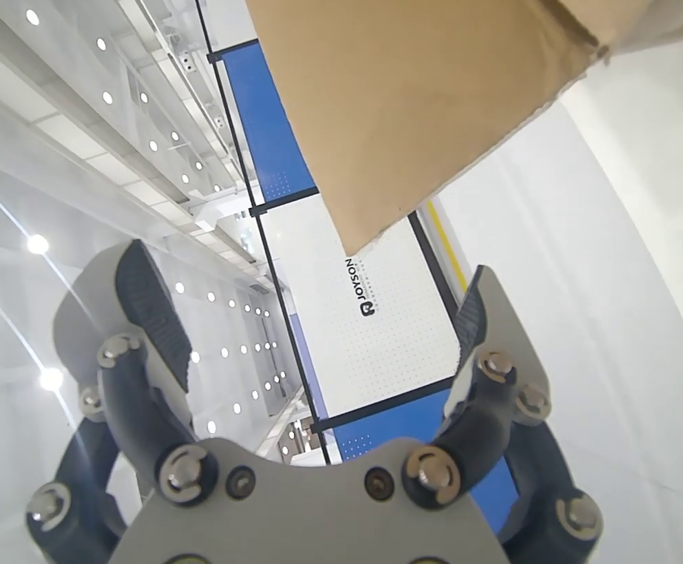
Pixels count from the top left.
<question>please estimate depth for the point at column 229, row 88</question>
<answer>2.40 meters</answer>
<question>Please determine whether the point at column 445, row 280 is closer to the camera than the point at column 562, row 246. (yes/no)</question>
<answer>no</answer>
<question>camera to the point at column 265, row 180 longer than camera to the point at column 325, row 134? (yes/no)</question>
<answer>yes</answer>
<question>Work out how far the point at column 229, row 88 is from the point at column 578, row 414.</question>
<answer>2.97 meters</answer>
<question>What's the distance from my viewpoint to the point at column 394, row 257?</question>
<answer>2.27 meters</answer>
